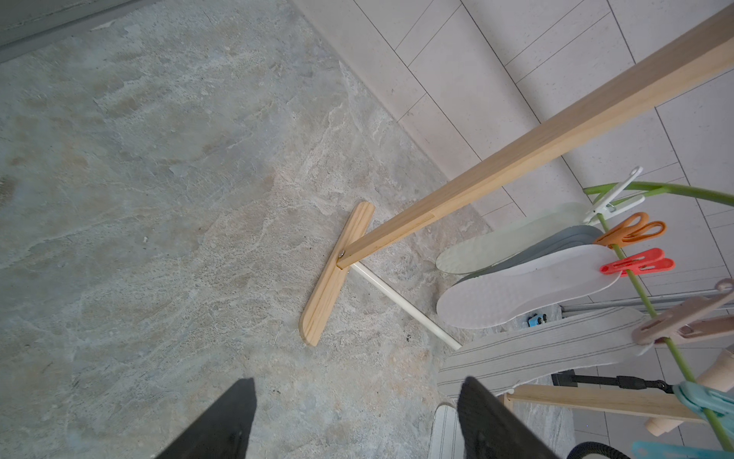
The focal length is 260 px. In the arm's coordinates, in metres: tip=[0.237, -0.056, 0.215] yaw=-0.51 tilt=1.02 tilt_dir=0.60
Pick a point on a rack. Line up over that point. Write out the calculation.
Rack: at (337, 274)
Spot straight below the gripper: (230, 367)
Gap right in the image ≈ 0.111 m
Gap up in the image ≈ 0.102 m
Image right, in the arm's axes = (cos(yaw), sin(yaw)) = (cos(-0.51), sin(-0.51)) = (0.873, -0.488)
Image up, in the arm's axes = (-sin(yaw), cos(yaw)) = (0.488, 0.873)
Move = gap right × image right + gap up × image up = 0.111 × (0.873, -0.488) + 0.102 × (0.488, 0.873) = (0.147, 0.035) m
New position = tip + move = (0.237, -0.056) + (0.147, 0.035) = (0.384, -0.021) m
Length of the move = √(0.147² + 0.035²) = 0.151 m
Lined up before the move (within 0.02 m)? 0.151 ≥ 0.02, so no
